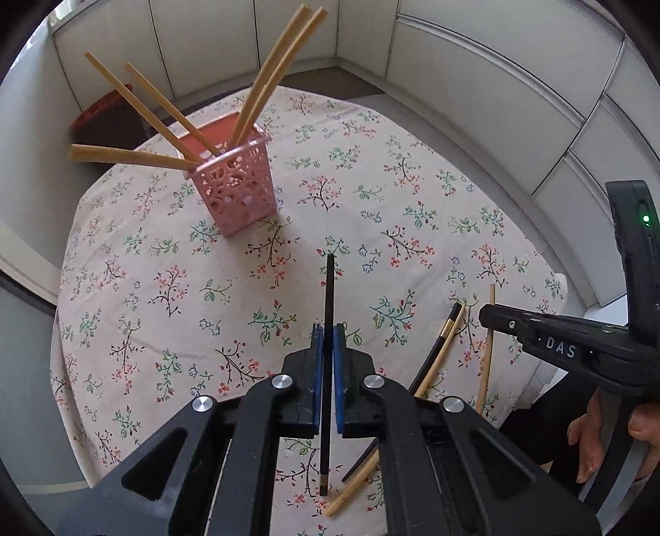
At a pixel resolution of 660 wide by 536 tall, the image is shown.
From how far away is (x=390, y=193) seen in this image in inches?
11.52

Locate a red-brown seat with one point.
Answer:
[103, 116]

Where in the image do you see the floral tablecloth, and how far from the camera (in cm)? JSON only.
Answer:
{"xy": [413, 186], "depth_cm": 30.1}

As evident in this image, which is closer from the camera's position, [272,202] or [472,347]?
[472,347]

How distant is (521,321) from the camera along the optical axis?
13.6 centimetres

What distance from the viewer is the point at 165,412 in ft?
0.571

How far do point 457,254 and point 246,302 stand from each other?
227mm

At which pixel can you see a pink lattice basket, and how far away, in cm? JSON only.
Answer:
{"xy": [241, 194], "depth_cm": 22.3}

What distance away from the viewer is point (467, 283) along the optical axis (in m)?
0.245

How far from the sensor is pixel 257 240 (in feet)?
0.848

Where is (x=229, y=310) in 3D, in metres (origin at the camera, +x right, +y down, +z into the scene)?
(-0.094, 0.038, 0.223)

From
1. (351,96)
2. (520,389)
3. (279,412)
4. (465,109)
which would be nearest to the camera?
(279,412)

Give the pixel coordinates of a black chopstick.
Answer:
(329, 289)

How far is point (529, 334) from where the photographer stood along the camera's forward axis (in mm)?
132

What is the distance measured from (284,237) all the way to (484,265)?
0.228m

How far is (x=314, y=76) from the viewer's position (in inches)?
38.05

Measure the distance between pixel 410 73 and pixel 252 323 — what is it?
0.995m

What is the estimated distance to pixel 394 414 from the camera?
0.210ft

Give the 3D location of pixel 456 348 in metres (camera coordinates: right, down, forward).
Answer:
(0.120, 0.075, 0.214)

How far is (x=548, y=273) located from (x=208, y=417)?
1.283 feet
